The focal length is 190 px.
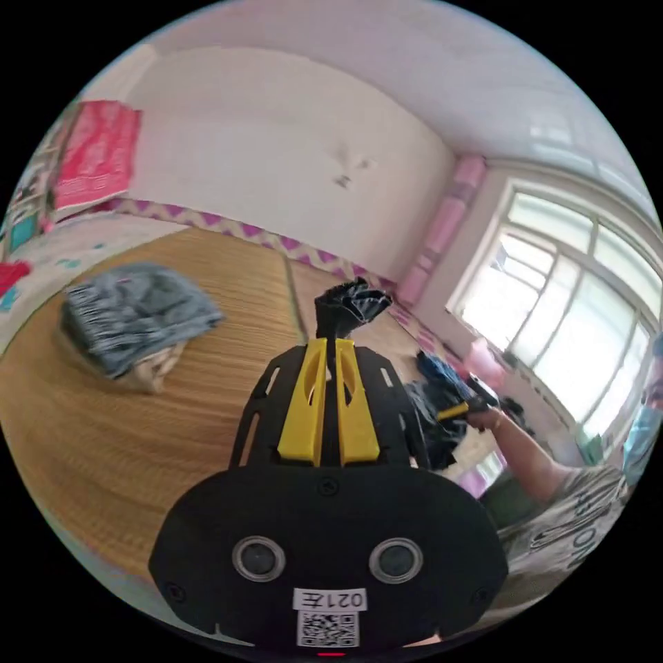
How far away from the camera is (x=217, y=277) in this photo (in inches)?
46.38

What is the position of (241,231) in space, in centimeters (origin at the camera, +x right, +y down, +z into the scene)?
(-134.6, -154.7, 239.8)

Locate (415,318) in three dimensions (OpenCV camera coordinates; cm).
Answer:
(136.8, -32.9, 309.4)

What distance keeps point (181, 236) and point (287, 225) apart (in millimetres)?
1486

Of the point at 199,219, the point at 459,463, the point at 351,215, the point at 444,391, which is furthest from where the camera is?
the point at 351,215

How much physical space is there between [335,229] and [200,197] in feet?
6.849

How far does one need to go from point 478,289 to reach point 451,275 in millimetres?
497

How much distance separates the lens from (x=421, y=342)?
2.099 m

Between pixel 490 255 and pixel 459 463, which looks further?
pixel 490 255

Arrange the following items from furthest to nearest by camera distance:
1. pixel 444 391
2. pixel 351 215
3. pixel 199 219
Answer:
pixel 351 215
pixel 199 219
pixel 444 391

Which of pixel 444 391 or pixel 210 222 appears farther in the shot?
pixel 210 222

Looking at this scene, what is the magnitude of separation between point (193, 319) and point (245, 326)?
11.55 inches

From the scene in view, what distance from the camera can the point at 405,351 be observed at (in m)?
1.616

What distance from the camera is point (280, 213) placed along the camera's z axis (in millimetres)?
2412

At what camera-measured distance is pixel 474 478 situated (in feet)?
2.197

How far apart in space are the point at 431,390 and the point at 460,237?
9.399ft

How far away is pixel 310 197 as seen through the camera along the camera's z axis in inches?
93.50

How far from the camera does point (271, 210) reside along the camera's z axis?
2351 millimetres

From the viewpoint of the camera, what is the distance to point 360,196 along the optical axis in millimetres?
2518

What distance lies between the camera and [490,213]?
2.040m

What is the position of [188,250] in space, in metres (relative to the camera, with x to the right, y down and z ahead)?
(-1.312, -0.794, 1.363)

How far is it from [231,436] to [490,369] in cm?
223.8
